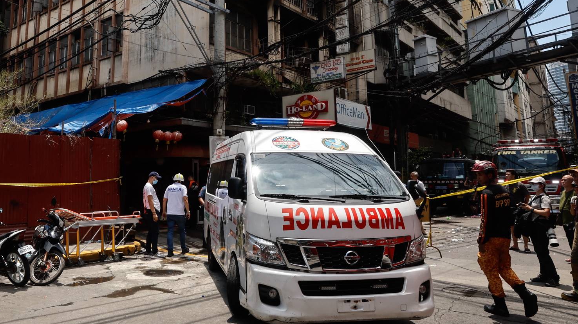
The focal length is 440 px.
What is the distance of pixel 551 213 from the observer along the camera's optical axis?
7.39 m

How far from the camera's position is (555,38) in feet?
53.9

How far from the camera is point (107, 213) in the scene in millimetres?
11090

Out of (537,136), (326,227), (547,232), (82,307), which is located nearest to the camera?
(326,227)

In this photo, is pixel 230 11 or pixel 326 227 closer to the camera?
pixel 326 227

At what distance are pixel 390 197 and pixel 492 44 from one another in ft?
33.0

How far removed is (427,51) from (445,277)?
57.8 ft

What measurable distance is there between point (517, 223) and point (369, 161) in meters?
3.69

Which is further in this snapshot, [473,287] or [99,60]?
[99,60]

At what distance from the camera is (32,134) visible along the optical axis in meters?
13.7

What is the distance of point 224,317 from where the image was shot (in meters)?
5.37

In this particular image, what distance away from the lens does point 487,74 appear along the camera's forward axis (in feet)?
62.1

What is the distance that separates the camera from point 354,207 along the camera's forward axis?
4603 millimetres

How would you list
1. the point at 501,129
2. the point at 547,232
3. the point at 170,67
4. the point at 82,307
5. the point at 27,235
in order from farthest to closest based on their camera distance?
the point at 501,129, the point at 170,67, the point at 27,235, the point at 547,232, the point at 82,307

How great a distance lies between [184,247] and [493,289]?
674cm

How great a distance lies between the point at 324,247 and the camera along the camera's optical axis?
14.1 feet

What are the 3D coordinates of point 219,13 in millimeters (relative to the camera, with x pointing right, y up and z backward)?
(-2387, 5149, -15166)

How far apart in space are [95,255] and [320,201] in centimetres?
642

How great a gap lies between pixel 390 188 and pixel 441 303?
1850 millimetres

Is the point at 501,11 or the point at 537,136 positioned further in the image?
the point at 537,136

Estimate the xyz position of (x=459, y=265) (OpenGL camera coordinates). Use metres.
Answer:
(3.29, -1.98, -8.57)

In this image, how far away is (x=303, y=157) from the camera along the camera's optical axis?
556 centimetres

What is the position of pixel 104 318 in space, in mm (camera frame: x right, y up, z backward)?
(-2215, -1878, -5484)
